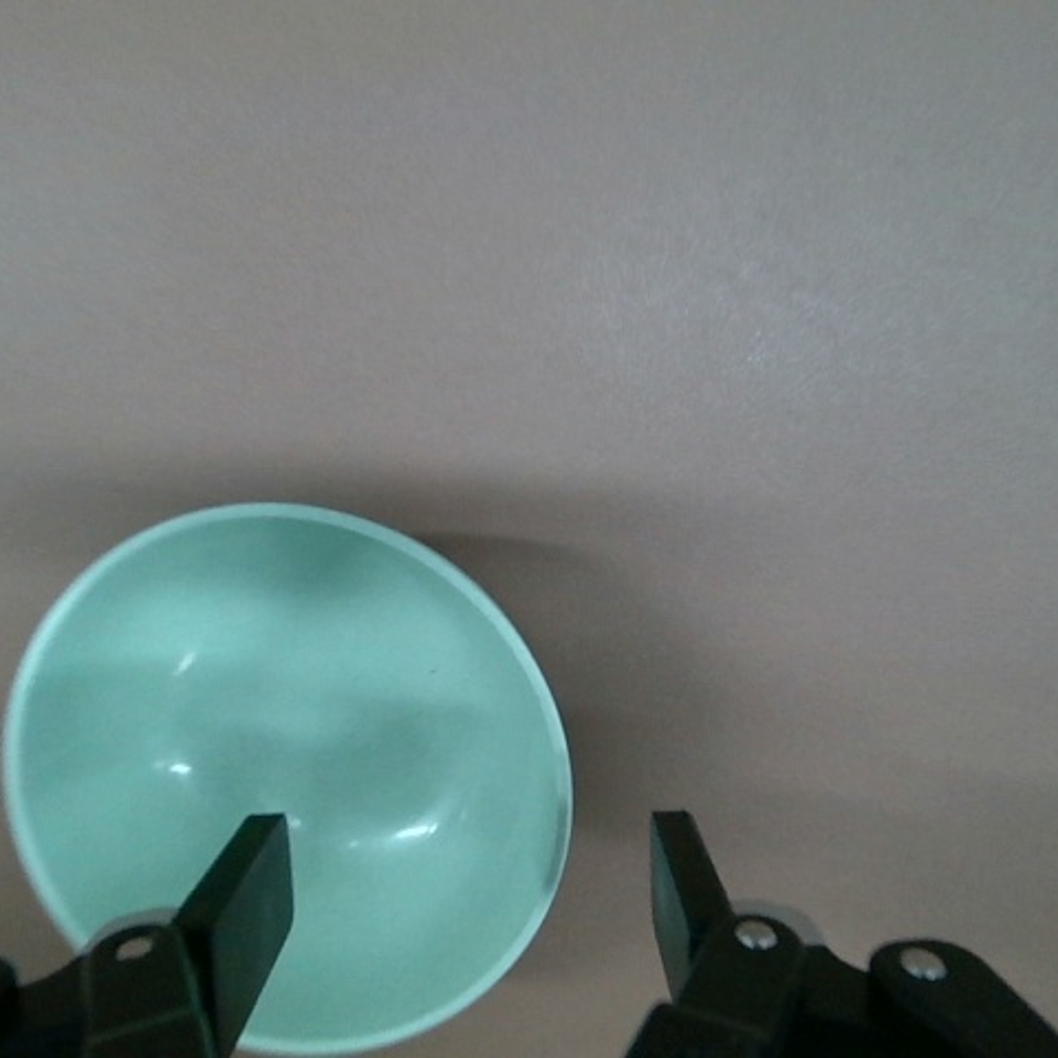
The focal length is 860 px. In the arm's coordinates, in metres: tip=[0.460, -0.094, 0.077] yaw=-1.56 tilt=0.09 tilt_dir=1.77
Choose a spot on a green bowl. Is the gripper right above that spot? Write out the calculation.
Green bowl: at (285, 750)
Where the gripper would land: (506, 720)
Error right in the image ≈ -0.066 m
Error up in the image ≈ -0.014 m
Image right, in the arm's axes = (cos(yaw), sin(yaw)) = (cos(-1.56), sin(-1.56)) = (0.011, -1.000)
Image up, in the arm's axes = (-sin(yaw), cos(yaw)) = (1.000, 0.011)
Move = error right × image right + error up × image up = -0.066 × (0.011, -1.000) + (-0.014) × (1.000, 0.011) = (-0.015, 0.066) m
New position = tip + move = (0.460, -0.094) + (-0.015, 0.066) = (0.445, -0.028) m
Length of the move = √((-0.015)² + 0.066²) = 0.068 m
Lined up (within 0.02 m)? 0.068 ≥ 0.02, so no
